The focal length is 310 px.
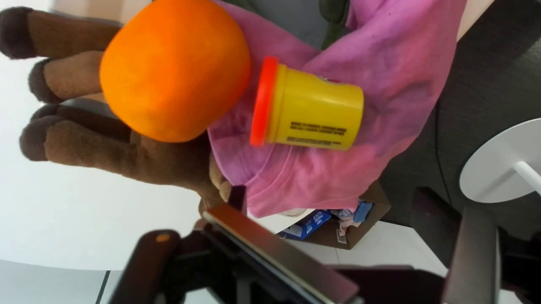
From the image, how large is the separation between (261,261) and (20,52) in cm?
20.4

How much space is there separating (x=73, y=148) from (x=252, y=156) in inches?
4.79

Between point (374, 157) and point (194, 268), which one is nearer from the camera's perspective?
point (194, 268)

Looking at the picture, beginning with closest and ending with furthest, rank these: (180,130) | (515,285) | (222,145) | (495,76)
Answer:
(515,285) → (180,130) → (222,145) → (495,76)

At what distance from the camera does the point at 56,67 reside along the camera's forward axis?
19.8 cm

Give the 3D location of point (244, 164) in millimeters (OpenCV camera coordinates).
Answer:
(-18, 7, 208)

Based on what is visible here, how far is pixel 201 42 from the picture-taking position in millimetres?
129

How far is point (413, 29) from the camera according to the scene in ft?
0.54

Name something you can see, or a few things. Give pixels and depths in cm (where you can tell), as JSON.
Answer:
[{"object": "red lid", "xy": [263, 104], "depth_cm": 15.4}, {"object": "pink cloth", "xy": [312, 177], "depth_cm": 21.2}, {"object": "cardboard box", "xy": [351, 237]}, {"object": "orange ball-like fruit", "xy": [176, 71], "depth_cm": 12.7}, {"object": "brown plush toy", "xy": [169, 162], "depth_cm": 22.6}]

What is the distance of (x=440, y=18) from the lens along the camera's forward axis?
16.3 centimetres

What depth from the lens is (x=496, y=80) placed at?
130.6 cm

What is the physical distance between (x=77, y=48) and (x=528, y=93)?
67.30 inches

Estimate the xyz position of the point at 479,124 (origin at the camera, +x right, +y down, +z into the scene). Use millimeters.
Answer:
(970, -137, 1446)

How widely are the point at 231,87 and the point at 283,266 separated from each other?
0.09 metres

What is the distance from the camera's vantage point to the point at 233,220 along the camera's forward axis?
0.11 m

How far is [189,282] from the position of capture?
0.357 ft

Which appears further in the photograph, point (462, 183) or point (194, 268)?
point (462, 183)

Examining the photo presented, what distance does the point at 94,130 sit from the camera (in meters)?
0.23
